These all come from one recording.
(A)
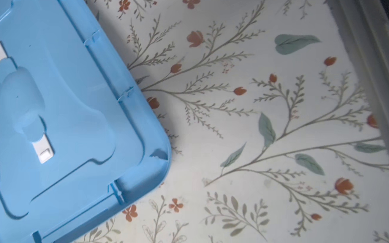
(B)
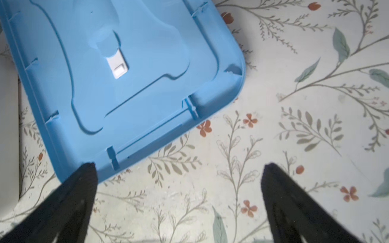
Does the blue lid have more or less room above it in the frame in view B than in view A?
less
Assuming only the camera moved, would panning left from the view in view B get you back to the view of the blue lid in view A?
no
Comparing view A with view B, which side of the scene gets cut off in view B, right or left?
right
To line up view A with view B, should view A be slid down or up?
up
